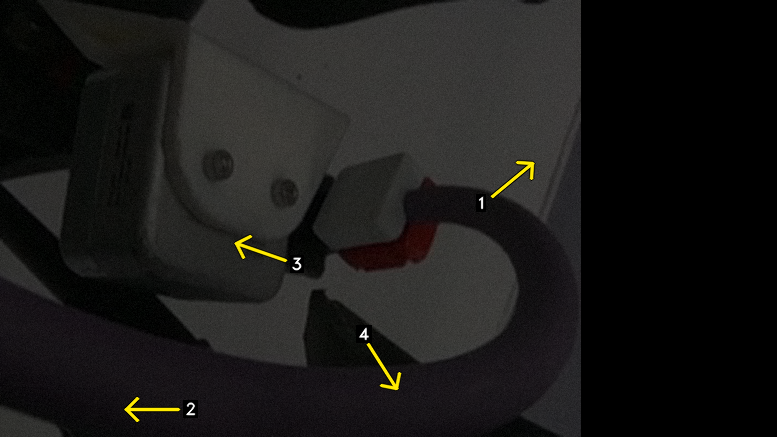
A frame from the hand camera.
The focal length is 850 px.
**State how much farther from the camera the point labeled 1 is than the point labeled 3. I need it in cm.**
57.4

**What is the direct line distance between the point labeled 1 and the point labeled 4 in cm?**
68.0

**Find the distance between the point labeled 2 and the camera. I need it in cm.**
6.1

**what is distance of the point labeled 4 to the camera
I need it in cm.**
8.1

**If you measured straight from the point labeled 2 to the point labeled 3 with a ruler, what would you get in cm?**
9.7

